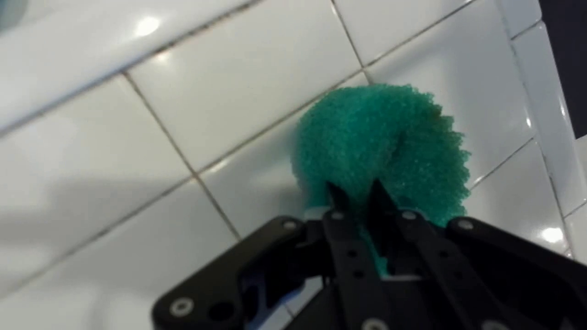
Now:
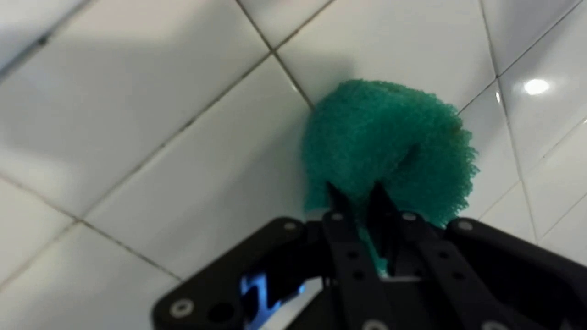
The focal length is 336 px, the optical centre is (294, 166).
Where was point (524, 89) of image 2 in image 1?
hidden
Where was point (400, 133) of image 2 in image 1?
moved
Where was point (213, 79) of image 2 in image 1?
[143, 198]
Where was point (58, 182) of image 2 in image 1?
out of view
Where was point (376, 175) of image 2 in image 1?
moved
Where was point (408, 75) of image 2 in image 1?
hidden
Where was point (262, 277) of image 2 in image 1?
on the gripper
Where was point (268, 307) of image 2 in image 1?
on the gripper
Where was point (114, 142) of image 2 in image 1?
[35, 245]
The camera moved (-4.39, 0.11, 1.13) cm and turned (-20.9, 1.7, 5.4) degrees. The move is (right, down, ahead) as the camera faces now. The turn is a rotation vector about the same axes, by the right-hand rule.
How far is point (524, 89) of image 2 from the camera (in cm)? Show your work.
Match in image 1: hidden, so can't triangulate
Depth: about 23.5 cm
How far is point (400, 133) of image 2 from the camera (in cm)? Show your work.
Match in image 1: it moved, so can't triangulate
Depth: about 14.9 cm
